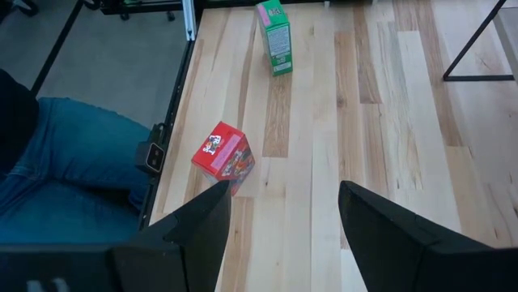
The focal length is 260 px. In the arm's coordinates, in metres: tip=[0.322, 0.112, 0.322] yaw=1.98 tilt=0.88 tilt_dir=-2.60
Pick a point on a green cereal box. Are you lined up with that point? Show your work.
Green cereal box: pixel (272, 17)
Going straight down, the gripper lands at: (303, 265)
Gap right in the picture ~ -0.023 m
Gap up in the picture ~ 0.380 m
Picture right, in the arm's axes = (cos(yaw), sin(yaw)) = (cos(1.98), sin(1.98)) = (-0.398, 0.917)
Picture up, in the arm's axes = (-sin(yaw), cos(yaw)) = (-0.917, -0.398)
Move = gap right * picture right + gap up * picture up = -0.023 * (-0.398, 0.917) + 0.380 * (-0.917, -0.398) = (-0.339, -0.172) m
New position = tip + move = (0.322, 0.112) + (-0.339, -0.172) = (-0.017, -0.060) m
Distance to move = sqrt((-0.339)**2 + (-0.172)**2) = 0.380 m
Lined up (within 0.02 m)? 0.380 >= 0.02, so no
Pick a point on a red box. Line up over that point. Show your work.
Red box: pixel (223, 157)
Going straight down, the gripper lands at: (303, 265)
Gap right in the picture ~ -0.095 m
Gap up in the picture ~ 0.124 m
Picture right, in the arm's axes = (cos(yaw), sin(yaw)) = (cos(1.98), sin(1.98)) = (-0.398, 0.917)
Picture up, in the arm's axes = (-sin(yaw), cos(yaw)) = (-0.917, -0.398)
Move = gap right * picture right + gap up * picture up = -0.095 * (-0.398, 0.917) + 0.124 * (-0.917, -0.398) = (-0.076, -0.136) m
New position = tip + move = (0.322, 0.112) + (-0.076, -0.136) = (0.246, -0.024) m
Distance to move = sqrt((-0.076)**2 + (-0.136)**2) = 0.156 m
Lined up before moving (within 0.02 m)? 0.156 >= 0.02, so no
